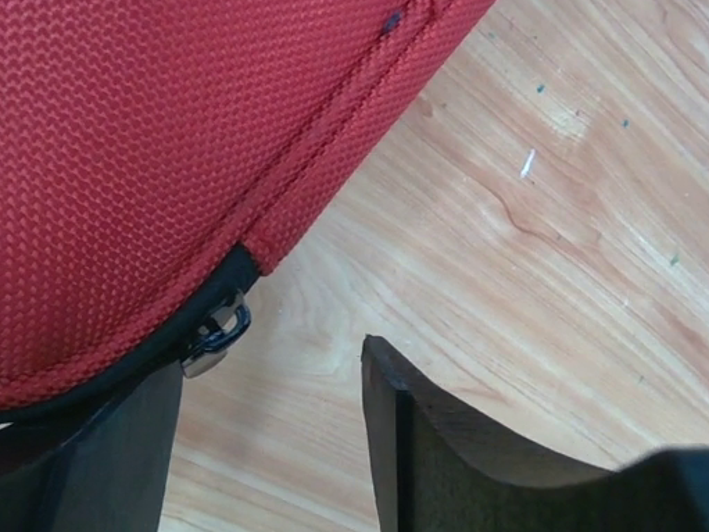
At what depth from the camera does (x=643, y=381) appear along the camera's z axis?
276 millimetres

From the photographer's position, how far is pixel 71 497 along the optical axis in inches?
2.78

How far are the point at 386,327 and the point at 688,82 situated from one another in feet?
0.57

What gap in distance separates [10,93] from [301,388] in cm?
14.8

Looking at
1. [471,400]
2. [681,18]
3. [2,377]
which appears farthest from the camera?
[681,18]

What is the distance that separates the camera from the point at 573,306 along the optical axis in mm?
254

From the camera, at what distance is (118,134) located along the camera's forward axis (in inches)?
3.22

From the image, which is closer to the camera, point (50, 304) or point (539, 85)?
point (50, 304)

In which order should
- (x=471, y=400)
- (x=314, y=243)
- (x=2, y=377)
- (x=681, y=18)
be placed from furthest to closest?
(x=681, y=18) → (x=471, y=400) → (x=314, y=243) → (x=2, y=377)

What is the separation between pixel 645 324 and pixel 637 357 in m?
0.01

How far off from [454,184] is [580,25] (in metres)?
0.08

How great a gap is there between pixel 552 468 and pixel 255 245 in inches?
2.11

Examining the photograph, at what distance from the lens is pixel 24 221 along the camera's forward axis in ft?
0.26

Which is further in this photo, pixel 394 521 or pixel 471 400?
pixel 471 400

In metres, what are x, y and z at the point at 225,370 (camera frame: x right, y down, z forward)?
(-0.042, 0.034, 0.192)

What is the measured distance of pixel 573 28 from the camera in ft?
0.79

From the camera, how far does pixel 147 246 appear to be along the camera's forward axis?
8.8 centimetres

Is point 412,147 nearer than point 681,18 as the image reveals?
Yes

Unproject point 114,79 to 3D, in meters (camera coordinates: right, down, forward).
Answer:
(-0.033, -0.026, 0.080)

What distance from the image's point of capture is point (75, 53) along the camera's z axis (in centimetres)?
7.6

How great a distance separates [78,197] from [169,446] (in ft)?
0.22

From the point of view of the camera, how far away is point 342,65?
3.89 inches

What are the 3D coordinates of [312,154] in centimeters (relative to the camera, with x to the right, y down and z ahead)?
(-0.7, -1.8, 9.9)
